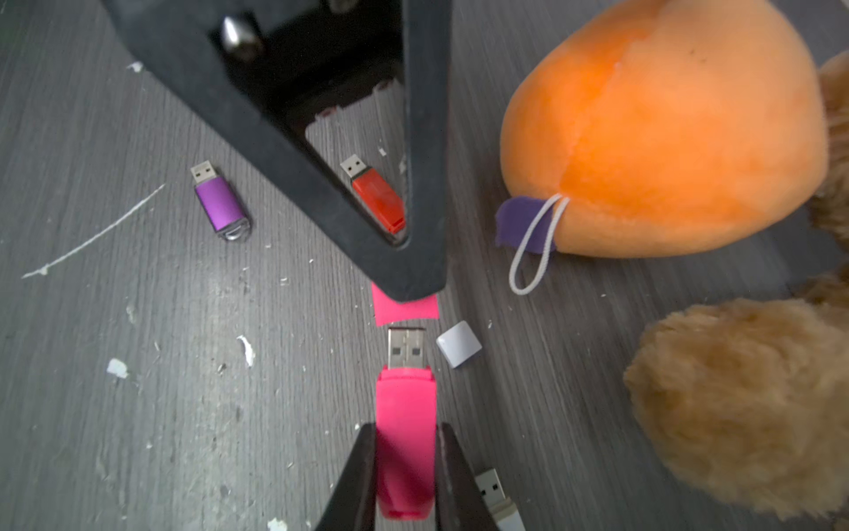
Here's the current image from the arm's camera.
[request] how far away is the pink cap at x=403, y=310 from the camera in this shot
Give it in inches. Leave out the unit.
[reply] 3.3
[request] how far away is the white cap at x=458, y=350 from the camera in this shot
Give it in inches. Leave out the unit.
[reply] 5.8
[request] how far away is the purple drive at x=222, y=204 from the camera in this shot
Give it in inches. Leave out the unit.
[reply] 6.6
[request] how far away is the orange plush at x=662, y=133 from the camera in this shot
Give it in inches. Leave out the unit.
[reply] 4.0
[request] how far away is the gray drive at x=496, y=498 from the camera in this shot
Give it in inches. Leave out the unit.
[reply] 5.2
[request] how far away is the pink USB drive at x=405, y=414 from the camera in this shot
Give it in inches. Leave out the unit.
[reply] 3.4
